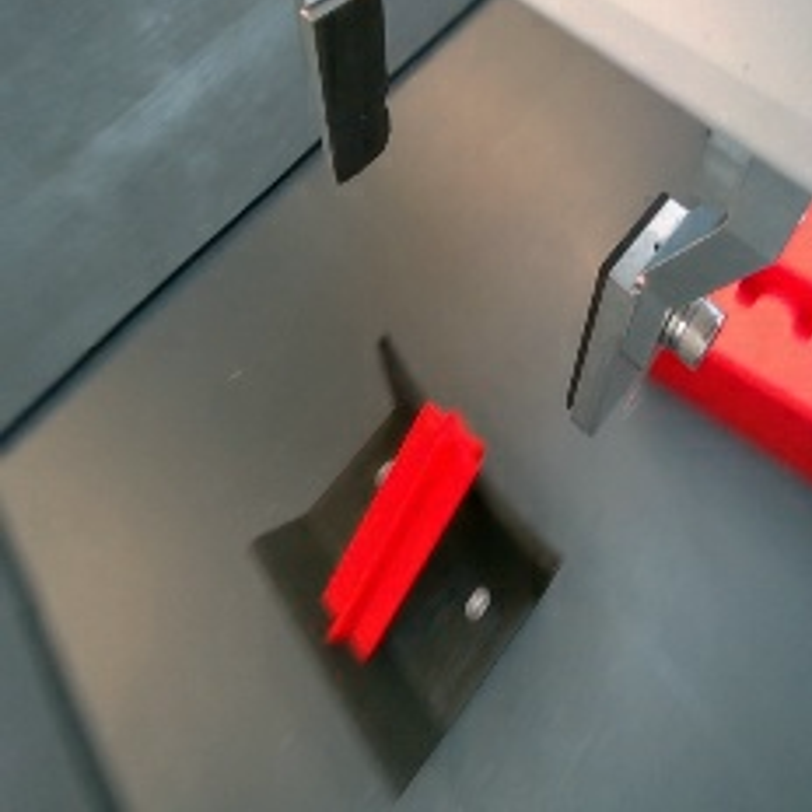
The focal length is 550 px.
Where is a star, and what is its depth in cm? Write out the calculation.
Pixel: (404, 519)
Edge pixels: (365, 513), (432, 551)
Size in pixels = sqrt((432 - 365)^2 + (551 - 513)^2) = 77 px
Real size: about 3.8 cm
Distance from the camera = focal length * real size / size in pixels = 550 * 3.8 / 77 = 27.1 cm
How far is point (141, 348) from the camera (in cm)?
37.2
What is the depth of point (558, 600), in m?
0.30
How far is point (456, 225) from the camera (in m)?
0.39
